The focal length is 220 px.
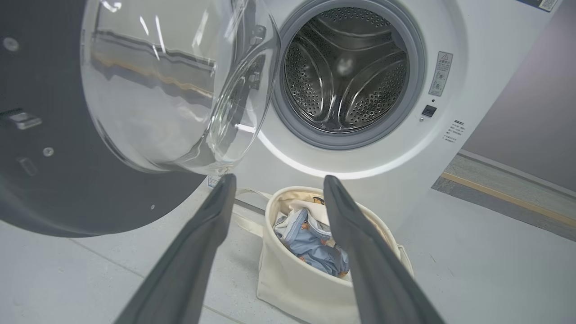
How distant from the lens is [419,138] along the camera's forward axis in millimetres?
502

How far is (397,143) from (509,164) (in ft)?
4.118

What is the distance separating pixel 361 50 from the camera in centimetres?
71.3

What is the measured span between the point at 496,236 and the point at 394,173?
826 mm

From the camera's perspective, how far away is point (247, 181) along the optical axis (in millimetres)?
714

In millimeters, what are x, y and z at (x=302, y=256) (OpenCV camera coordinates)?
(35, 218, 479)

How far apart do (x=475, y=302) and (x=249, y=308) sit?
0.695m

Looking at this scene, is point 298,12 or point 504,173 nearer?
point 298,12

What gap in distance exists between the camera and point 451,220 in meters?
0.965

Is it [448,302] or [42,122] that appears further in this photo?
[448,302]

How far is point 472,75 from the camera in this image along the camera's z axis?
40.3 cm

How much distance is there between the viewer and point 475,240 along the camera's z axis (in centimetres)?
88.9

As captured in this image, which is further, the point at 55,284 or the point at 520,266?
the point at 520,266

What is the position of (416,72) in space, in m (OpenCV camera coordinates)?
(0.261, -0.169, 0.437)

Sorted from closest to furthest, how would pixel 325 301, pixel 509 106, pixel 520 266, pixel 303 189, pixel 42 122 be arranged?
pixel 42 122 → pixel 325 301 → pixel 303 189 → pixel 520 266 → pixel 509 106

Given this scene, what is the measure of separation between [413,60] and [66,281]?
35.19 inches

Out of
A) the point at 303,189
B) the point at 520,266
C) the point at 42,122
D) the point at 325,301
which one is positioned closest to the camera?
the point at 42,122

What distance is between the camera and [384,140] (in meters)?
0.535

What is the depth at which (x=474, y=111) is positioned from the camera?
16.94 inches

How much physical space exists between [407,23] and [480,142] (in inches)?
49.06

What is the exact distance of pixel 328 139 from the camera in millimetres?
592

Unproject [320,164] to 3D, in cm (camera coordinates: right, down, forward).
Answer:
(9.5, 2.4, 62.1)

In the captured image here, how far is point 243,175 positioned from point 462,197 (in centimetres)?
116.8
